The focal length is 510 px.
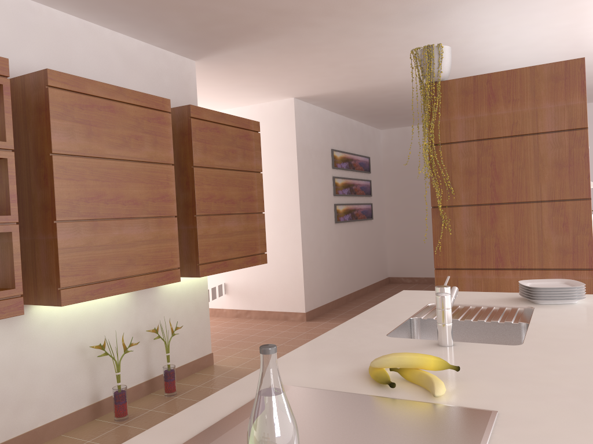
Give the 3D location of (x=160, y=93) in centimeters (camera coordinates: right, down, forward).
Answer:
(-101, -96, 381)

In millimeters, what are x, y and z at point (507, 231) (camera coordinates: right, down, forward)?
(1276, 58, 3113)

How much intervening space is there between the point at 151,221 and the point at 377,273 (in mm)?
5242

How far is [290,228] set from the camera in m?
5.78

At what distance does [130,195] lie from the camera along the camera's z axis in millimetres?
3020

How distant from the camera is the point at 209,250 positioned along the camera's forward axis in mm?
3666

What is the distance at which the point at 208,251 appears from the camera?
12.0ft

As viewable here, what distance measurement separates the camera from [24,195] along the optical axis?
269 centimetres

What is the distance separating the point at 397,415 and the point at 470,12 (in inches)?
126

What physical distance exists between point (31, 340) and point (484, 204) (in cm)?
276

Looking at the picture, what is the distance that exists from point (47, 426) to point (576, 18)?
4.37 metres

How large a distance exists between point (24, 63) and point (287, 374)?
2.51m

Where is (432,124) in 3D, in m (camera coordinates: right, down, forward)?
(0.87, -0.62, 3.27)

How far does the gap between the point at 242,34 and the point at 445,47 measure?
1404 millimetres

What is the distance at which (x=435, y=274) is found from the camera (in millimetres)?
3327

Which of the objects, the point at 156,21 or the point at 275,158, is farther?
the point at 275,158

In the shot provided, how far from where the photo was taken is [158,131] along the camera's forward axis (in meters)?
3.25

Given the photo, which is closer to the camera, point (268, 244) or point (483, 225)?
point (483, 225)

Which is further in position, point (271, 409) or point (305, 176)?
point (305, 176)

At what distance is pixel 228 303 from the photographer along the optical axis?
622cm

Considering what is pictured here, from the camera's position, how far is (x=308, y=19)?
3433 mm

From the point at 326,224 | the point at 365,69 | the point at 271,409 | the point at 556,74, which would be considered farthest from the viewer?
the point at 326,224

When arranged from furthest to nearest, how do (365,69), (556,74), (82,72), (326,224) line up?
1. (326,224)
2. (365,69)
3. (82,72)
4. (556,74)
